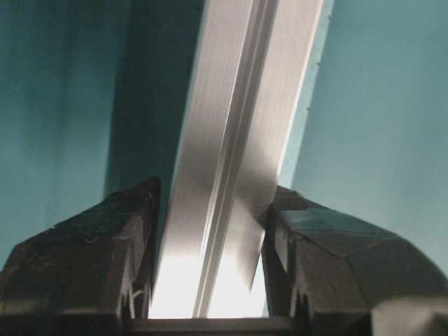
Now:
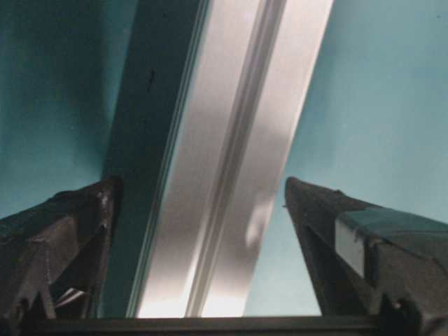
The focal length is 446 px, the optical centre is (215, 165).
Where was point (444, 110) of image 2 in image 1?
out of view
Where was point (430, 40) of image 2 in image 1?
out of view
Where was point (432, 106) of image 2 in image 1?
out of view
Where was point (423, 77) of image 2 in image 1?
out of view
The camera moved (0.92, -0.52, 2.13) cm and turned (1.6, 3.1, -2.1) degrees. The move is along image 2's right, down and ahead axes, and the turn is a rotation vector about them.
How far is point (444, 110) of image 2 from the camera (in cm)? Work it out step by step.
In image 1: out of view, so can't triangulate
Depth by eye ≈ 17.6 cm
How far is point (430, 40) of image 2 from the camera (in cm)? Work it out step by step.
In image 1: out of view, so can't triangulate
Depth by eye ≈ 17.0 cm
